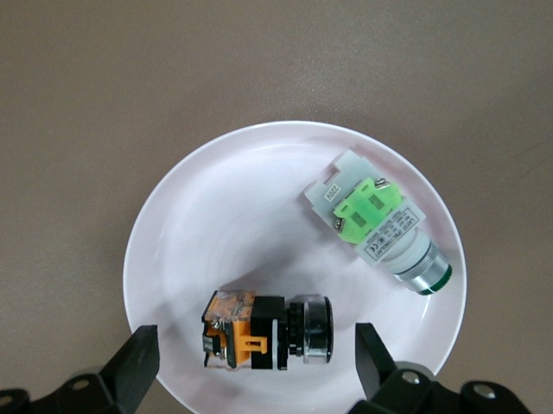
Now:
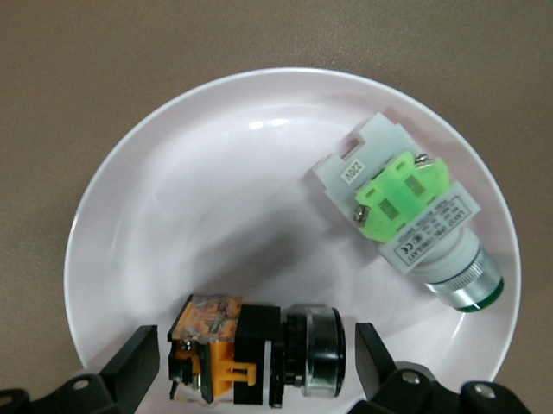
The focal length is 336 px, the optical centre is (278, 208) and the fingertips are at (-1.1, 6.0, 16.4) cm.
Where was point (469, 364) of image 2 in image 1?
[435, 336]
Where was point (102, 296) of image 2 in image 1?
[150, 293]
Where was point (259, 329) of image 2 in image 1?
[268, 312]
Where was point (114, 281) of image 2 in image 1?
[158, 282]
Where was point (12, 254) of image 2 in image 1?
[80, 264]
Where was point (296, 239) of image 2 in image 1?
[295, 244]
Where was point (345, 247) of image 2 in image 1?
[332, 249]
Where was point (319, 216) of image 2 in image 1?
[311, 227]
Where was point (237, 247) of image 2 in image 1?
[250, 252]
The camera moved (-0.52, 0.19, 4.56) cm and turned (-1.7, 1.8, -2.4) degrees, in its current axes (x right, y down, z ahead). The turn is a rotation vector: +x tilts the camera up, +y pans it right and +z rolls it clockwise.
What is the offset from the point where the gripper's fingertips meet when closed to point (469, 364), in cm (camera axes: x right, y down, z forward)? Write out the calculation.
In image 1: (435, 336)
Lens distortion: small
Corrected for the turn = (435, 336) rotated by (1.7, -1.8, 2.4) degrees = (416, 329)
Disparity in x = 416 − 469 = -53 px
Pixels from centre = 416 − 278 = 138 px
Depth = (focal length × move right − pixels from centre × move ahead) / disparity = (336 × (-0.52) − 138 × 4.56) / (-53) = (-174.72 − 629.28) / (-53) = -804 / (-53) = 15.2 cm
Right of the camera ≈ 8.8 cm
Down from the camera ≈ 7.2 cm
From the fingertips = (right, down, depth) − fingertips = (8.8, 7.2, 15.2) − (-1.1, 6.0, 16.4) = (9.9, 1.2, -1.2) cm
Is that point where the fingertips would close? no
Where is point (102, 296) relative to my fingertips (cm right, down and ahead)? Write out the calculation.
In image 1: (150, 293)
Lens distortion: small
Corrected for the turn = (150, 293) rotated by (1.7, -1.8, 2.4) degrees = (135, 278)
Disparity in x = 135 − 102 = 33 px
Pixels from centre = 135 − 278 = -143 px
Depth = (focal length × move right − pixels from centre × move ahead) / disparity = (336 × (-0.52) − (-143) × 4.56) / 33 = (-174.72 − (-652.08)) / 33 = 477.36 / 33 = 14.5 cm
Right of the camera = (x − centre x) × depth / focal length = (102 − 278) × 14.5 / 336 = -7.6 cm
Down from the camera = (y − centre y) × depth / focal length = (296 − 208) × 14.5 / 336 = 3.8 cm
From the fingertips = (right, down, depth) − fingertips = (-7.6, 3.8, 14.5) − (-1.1, 6.0, 16.4) = (-6.5, -2.2, -1.9) cm
Is that point where the fingertips would close? no
